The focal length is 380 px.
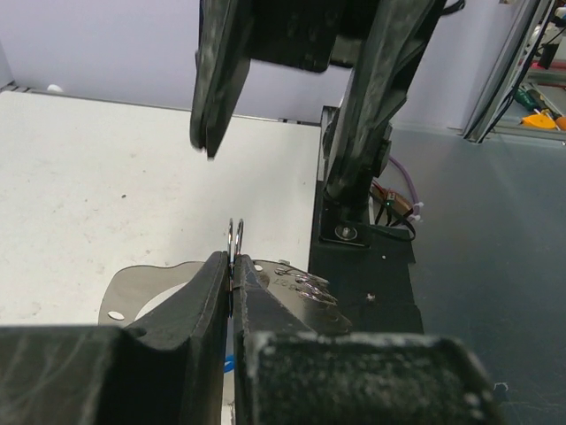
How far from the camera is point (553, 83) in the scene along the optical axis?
1157 millimetres

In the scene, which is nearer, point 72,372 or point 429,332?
point 72,372

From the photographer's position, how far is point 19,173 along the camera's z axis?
58.5cm

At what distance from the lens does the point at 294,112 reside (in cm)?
83.9

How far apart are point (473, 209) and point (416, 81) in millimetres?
292

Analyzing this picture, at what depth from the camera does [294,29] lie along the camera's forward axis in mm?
170

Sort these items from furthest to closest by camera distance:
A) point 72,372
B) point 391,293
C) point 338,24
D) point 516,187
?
point 516,187
point 391,293
point 338,24
point 72,372

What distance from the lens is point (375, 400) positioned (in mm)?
31

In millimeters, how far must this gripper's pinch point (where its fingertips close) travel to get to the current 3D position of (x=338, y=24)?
110

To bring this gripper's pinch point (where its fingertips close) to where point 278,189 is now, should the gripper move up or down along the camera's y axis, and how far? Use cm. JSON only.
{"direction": "up", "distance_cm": 5.5}

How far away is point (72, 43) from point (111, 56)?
0.295 ft

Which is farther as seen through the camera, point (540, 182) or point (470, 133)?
point (470, 133)

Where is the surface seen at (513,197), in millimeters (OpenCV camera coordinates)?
(375, -25, 661)

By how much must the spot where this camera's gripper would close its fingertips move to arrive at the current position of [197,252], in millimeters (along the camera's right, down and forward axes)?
(-93, 34, 348)

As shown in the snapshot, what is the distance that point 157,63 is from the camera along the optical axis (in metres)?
0.801

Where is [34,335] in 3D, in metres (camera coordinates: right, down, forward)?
(-0.022, 0.011, 0.031)

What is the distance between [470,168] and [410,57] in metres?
0.628

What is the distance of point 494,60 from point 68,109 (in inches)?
32.40

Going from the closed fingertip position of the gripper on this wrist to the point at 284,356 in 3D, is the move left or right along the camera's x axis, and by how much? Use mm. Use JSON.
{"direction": "right", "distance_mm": 20}

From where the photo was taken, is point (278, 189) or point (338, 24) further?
point (278, 189)

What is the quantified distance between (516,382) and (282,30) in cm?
42.1

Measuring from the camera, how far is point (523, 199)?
65.8 centimetres

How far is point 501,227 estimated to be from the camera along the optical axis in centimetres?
59.7

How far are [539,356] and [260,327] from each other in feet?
1.551

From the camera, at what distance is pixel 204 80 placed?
121 mm

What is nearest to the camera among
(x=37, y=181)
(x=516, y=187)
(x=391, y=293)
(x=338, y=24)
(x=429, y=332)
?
(x=338, y=24)

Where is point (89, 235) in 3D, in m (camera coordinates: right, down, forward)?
(-0.264, 0.031, 0.498)
